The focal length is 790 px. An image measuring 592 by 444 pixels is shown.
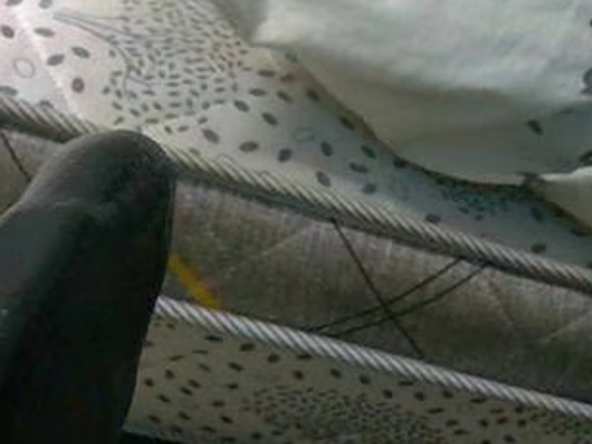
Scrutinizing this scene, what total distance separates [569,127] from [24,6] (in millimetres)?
256

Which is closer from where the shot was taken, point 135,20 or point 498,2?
point 498,2

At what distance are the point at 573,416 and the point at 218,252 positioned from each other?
191 mm

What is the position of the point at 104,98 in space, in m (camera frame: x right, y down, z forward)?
(-0.083, -0.055, 0.352)

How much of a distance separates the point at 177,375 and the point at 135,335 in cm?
33.0

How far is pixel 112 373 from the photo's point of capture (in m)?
0.09

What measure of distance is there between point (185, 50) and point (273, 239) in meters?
0.11

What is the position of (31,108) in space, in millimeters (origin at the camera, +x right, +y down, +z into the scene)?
(-108, -47, 332)

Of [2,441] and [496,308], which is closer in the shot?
[2,441]

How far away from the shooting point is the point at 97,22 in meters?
0.38

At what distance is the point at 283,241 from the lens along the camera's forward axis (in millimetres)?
350

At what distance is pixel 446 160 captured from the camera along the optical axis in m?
0.34

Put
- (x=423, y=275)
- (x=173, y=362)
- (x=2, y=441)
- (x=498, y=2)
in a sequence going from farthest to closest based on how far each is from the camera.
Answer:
1. (x=173, y=362)
2. (x=423, y=275)
3. (x=498, y=2)
4. (x=2, y=441)

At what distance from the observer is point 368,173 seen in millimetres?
366

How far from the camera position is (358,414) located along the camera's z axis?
0.42m

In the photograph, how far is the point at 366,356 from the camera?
37.5 cm

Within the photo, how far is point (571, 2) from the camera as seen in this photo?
0.30 meters

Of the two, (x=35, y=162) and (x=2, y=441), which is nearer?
(x=2, y=441)

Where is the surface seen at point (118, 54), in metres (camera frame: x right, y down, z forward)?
(-0.082, -0.079, 0.370)

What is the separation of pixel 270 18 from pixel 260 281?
0.12 metres

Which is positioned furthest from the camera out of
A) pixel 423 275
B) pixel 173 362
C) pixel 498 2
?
pixel 173 362

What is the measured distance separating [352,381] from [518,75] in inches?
7.01

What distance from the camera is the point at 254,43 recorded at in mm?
331
